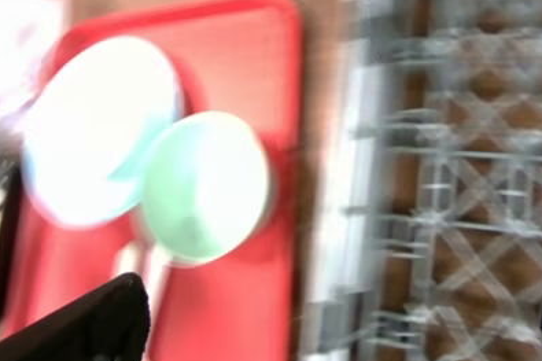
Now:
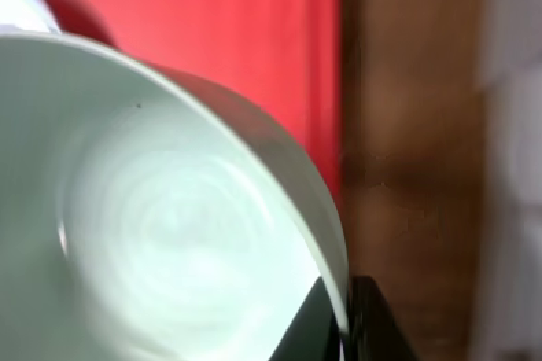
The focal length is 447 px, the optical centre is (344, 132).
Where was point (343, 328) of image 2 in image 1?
on the gripper
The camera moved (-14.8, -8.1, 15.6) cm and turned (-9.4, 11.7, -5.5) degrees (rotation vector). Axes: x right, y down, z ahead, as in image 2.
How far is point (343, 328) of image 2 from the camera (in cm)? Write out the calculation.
Same point in image 1: it moves with the camera, so can't triangulate
Estimated depth ≈ 7.1 cm
